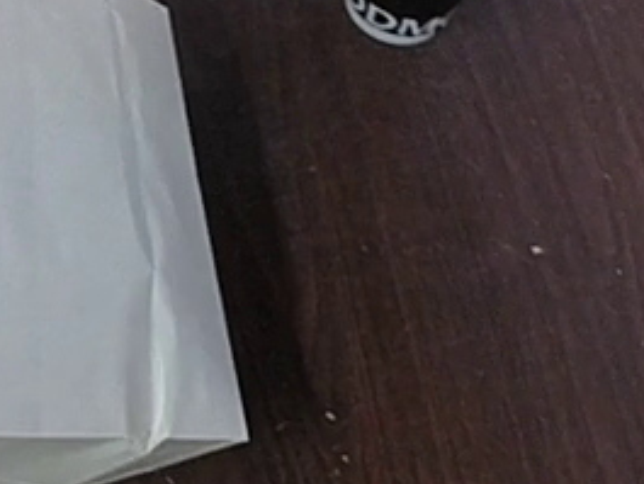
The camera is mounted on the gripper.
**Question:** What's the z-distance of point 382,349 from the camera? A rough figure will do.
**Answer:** 0.41 meters

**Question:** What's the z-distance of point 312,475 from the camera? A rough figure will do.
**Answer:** 0.38 meters

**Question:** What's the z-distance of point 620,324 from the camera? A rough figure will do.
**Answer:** 0.45 meters

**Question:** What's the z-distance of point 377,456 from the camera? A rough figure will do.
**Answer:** 0.39 meters

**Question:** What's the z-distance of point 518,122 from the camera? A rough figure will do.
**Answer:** 0.48 meters

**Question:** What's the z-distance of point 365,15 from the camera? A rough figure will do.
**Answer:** 0.47 meters

